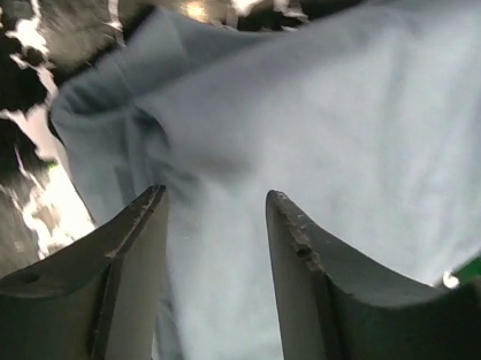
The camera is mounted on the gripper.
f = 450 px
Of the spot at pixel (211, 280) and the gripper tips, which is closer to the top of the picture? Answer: the gripper tips
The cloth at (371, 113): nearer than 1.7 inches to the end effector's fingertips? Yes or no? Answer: no
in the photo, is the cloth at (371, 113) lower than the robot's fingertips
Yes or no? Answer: no
